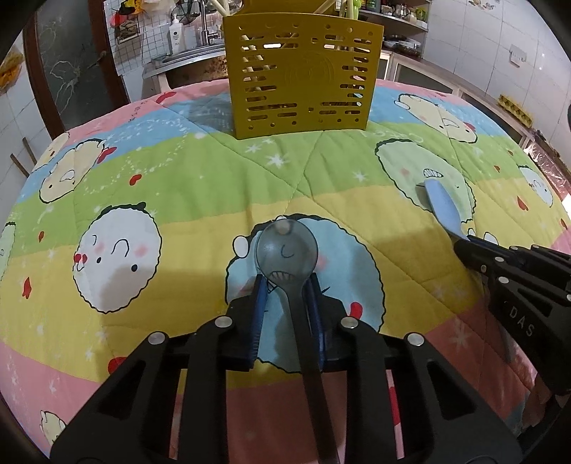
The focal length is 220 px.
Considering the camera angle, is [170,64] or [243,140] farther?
[170,64]

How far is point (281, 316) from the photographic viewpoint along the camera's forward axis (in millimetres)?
111

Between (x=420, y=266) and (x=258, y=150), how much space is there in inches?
6.51

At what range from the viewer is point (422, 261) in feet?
0.421

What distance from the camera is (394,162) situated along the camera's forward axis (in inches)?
7.26

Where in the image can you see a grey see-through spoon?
[287, 250]

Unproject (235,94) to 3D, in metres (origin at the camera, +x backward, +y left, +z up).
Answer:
(-0.173, 0.047, 0.123)

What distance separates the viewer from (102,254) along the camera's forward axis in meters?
0.127

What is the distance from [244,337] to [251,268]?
59 mm

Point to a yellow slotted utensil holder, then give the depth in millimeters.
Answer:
(303, 74), 170 millimeters

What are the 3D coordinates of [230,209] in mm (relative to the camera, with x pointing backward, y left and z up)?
(-153, 39, 13)

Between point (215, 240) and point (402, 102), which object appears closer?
point (215, 240)

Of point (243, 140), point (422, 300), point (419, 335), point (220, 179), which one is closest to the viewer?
point (419, 335)

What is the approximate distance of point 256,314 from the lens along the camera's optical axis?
0.280ft

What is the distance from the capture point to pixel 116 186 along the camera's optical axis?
170 mm

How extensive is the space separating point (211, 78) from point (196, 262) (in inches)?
41.04

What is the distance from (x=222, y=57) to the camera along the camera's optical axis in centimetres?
75.1

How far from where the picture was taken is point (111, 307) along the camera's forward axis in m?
0.105

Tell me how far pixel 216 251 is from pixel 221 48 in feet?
3.424
